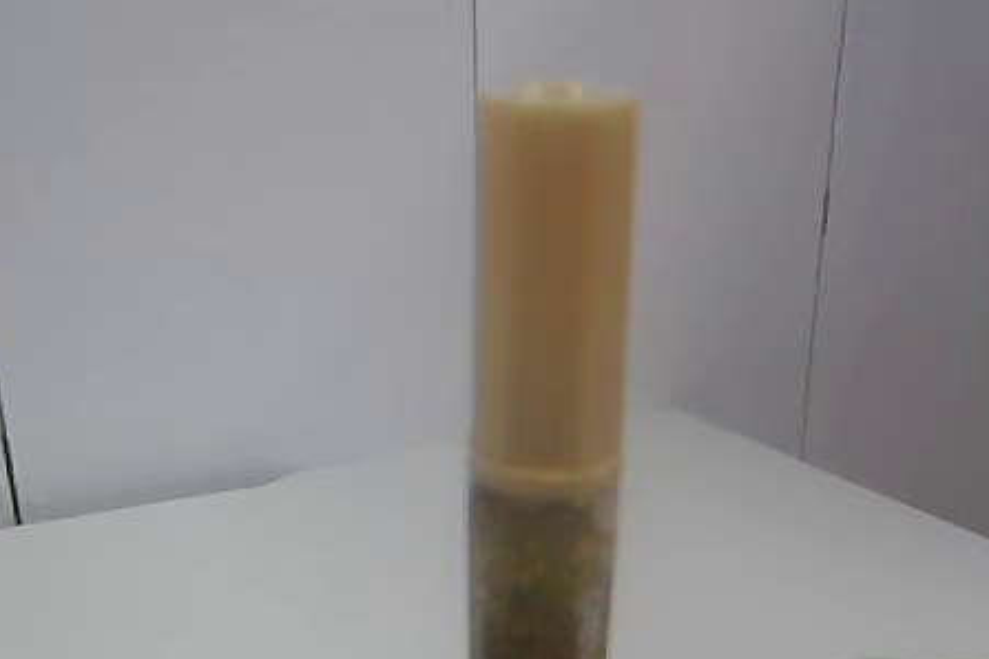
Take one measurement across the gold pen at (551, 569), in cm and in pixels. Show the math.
Physical size ~ 1.4 cm
Opposite edges: (470, 568), (614, 571)
Size in the image = sqrt((614 - 470)**2 + (571 - 568)**2) = 144 px
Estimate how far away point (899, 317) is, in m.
1.214
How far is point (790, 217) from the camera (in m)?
1.111
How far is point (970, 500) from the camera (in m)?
1.362
